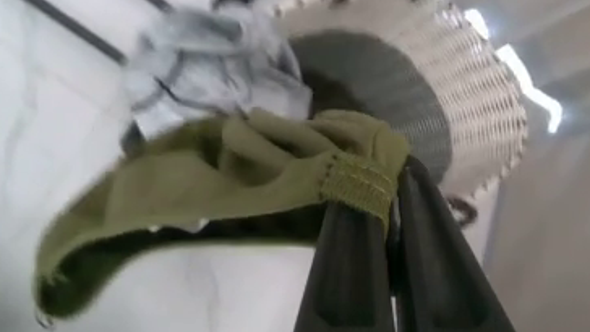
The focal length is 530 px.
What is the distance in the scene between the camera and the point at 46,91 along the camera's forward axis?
90.9 centimetres

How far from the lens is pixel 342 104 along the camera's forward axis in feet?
3.39

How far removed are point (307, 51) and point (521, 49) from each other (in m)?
0.84

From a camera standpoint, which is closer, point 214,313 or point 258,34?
point 258,34

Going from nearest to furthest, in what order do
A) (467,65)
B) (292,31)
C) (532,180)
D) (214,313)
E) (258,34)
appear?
(258,34) → (292,31) → (467,65) → (214,313) → (532,180)

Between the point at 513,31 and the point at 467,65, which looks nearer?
the point at 467,65

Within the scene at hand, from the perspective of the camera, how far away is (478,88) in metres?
0.86

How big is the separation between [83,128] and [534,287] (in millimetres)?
1021

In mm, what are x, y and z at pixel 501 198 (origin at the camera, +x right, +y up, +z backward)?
(566, -90, -1402)

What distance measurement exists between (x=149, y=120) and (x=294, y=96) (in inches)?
6.73

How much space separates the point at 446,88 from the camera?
2.945 feet

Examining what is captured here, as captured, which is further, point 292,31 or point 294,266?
point 294,266

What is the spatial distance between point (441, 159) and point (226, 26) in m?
0.53

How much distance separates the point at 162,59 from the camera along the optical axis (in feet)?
1.92

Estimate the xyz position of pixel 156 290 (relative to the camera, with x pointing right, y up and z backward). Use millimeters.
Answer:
(-241, -219, -935)

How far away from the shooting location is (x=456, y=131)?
92.1 centimetres

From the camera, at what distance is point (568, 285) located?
1.13m

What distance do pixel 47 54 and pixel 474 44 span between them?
0.70 m

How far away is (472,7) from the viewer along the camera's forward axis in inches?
54.89

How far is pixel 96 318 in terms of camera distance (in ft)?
2.89

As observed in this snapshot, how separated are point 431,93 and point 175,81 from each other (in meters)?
0.50

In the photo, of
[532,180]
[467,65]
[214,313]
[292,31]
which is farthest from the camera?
[532,180]

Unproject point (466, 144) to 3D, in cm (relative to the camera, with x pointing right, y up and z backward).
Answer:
(30.0, 3.6, -90.6)
